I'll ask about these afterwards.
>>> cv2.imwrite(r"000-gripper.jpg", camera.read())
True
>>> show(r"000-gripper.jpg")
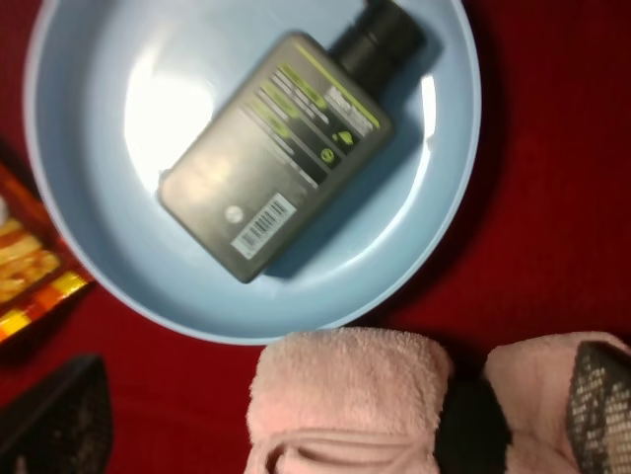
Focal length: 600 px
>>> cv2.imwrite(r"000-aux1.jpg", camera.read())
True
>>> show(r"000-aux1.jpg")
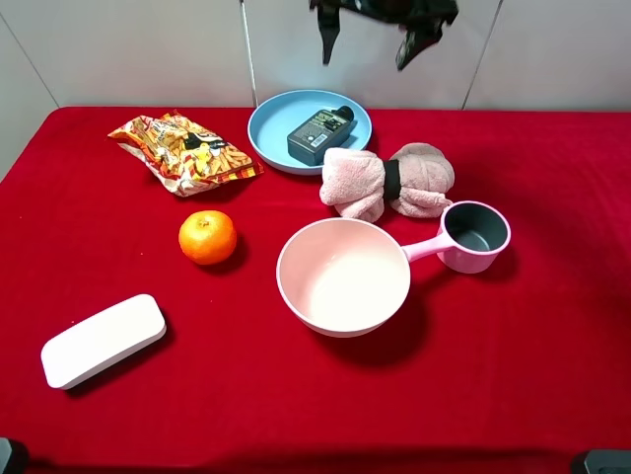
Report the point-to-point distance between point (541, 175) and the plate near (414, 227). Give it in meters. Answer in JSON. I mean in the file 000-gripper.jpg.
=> {"answer_m": 0.064}
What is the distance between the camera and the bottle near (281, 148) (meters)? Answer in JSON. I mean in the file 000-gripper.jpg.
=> {"answer_m": 0.257}
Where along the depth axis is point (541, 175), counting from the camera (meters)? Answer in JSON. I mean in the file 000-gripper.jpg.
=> {"answer_m": 0.285}
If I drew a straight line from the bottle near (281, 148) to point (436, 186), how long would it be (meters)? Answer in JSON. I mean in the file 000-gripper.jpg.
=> {"answer_m": 0.076}
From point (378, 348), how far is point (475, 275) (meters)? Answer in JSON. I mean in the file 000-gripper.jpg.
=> {"answer_m": 0.073}
